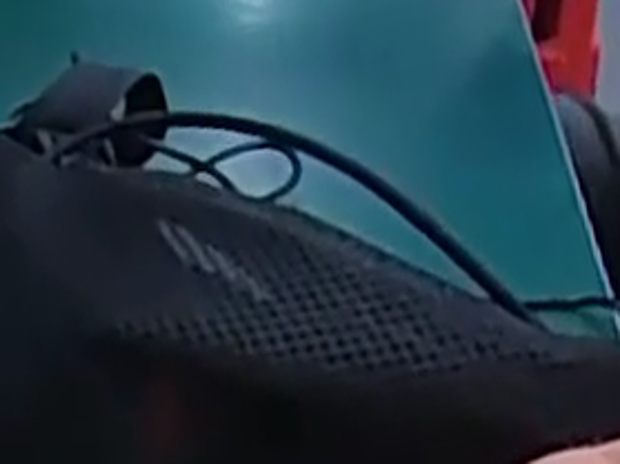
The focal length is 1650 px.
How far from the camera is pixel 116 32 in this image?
39.62 inches

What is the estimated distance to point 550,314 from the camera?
60.5cm

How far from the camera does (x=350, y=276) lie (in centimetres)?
48.5

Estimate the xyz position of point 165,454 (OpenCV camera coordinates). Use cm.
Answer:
(-3.8, 5.9, 43.8)

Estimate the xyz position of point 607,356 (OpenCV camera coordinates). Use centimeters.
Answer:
(7.5, 3.2, 43.5)

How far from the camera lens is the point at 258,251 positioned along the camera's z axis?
1.566 ft

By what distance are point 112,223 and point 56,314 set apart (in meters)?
0.045

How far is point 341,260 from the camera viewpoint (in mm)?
493

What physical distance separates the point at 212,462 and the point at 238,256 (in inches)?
2.52

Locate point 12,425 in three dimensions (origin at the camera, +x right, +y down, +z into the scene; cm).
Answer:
(-8.1, 5.3, 44.3)

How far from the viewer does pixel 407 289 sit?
0.486 m

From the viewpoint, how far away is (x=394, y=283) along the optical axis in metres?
0.488

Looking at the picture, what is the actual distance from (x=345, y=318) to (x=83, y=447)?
0.078 metres

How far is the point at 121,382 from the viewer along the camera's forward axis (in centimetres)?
42.3

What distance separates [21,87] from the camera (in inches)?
37.07
